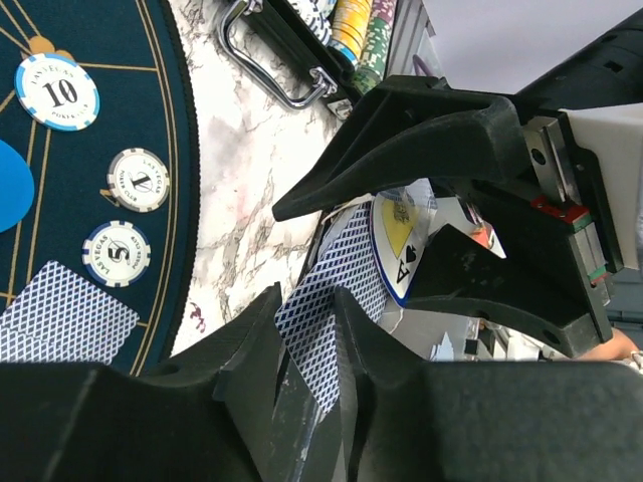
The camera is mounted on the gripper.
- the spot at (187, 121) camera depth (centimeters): 27.9
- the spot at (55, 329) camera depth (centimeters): 21.2
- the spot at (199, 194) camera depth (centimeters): 28.7
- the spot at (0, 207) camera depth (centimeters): 18.8
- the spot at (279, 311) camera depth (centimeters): 13.2
